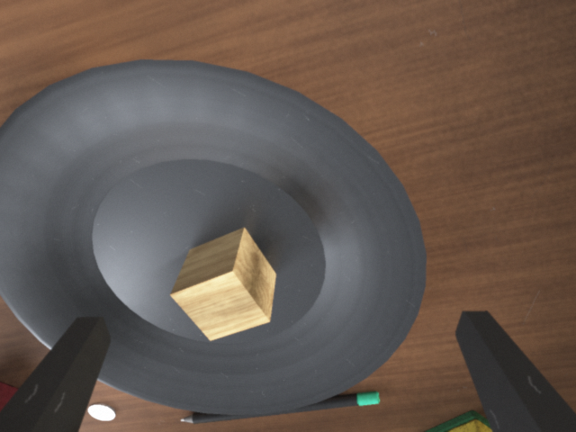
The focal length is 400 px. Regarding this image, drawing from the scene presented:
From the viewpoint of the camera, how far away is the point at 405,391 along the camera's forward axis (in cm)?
27.3

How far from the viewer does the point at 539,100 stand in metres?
0.16

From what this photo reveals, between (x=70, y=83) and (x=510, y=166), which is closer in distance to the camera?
(x=70, y=83)

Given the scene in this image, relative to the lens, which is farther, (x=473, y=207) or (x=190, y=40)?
(x=473, y=207)

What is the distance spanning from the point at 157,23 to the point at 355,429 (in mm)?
297

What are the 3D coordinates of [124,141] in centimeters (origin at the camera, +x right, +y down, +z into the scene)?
(-7.2, -3.3, 17.4)

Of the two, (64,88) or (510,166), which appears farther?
(510,166)

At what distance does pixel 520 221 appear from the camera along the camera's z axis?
0.20 metres

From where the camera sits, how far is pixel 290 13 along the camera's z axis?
0.15 metres

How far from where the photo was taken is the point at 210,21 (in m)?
0.15

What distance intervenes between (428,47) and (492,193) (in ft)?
0.25

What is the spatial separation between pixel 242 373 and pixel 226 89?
0.598 ft

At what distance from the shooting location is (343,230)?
0.19 meters

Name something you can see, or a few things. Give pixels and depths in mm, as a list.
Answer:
- block (226, 285): 178 mm
- coin (102, 411): 305 mm
- plate (178, 184): 190 mm
- pen (325, 404): 275 mm

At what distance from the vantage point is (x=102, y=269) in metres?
0.22

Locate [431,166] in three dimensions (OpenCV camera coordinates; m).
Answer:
(0.066, -0.022, 0.182)

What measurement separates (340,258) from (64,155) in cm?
13.8

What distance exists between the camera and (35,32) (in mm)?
161
